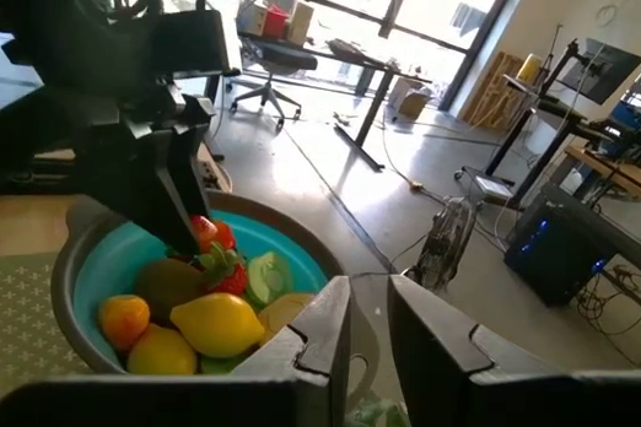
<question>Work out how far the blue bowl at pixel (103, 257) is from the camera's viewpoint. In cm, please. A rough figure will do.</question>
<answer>About 27 cm.</answer>
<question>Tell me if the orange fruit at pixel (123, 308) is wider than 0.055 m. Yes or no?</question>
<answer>No.</answer>
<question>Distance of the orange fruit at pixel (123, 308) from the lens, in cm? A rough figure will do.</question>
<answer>About 25 cm.</answer>
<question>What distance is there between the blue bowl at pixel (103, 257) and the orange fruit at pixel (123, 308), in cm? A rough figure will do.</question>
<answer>About 5 cm.</answer>
